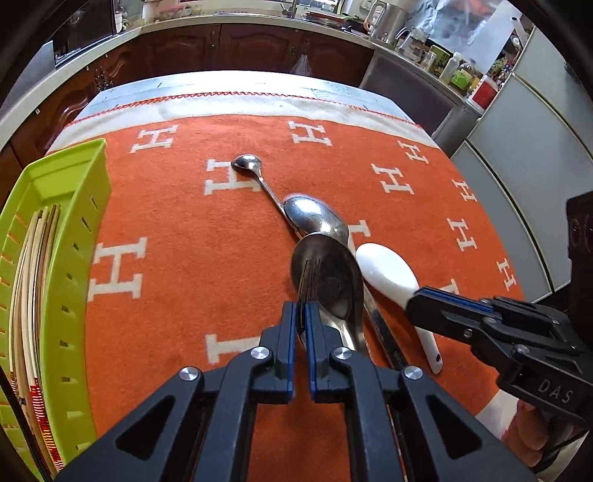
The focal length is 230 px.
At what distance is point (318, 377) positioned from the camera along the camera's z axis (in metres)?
0.068

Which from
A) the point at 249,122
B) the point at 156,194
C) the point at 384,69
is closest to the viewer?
the point at 156,194

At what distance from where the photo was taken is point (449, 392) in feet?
0.422

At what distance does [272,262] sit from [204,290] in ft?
0.160

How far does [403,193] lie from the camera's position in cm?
22.8

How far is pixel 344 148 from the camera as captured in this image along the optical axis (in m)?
0.241

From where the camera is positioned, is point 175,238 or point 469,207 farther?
point 469,207

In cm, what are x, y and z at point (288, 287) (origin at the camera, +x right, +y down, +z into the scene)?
(-0.4, 2.3, 14.6)

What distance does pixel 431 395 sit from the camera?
0.051 meters

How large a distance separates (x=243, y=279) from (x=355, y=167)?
6.61 inches

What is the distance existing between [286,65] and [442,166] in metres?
0.926

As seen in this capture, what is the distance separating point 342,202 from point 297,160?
6.2 centimetres

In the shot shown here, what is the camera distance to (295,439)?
9.9 cm

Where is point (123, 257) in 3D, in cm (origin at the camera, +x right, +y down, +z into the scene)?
(-11.9, 0.4, 12.5)

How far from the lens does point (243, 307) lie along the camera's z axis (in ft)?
0.435

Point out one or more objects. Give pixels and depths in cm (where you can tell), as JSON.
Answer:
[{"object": "small teaspoon", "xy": [247, 163], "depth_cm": 18.4}, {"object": "orange cloth", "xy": [185, 230], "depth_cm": 14.7}, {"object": "green tray", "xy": [70, 260]}, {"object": "steel spoon", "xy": [334, 274], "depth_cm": 12.7}, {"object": "fork", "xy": [310, 278], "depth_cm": 12.6}]

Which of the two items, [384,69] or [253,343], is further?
[384,69]

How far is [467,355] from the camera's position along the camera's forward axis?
0.148 metres
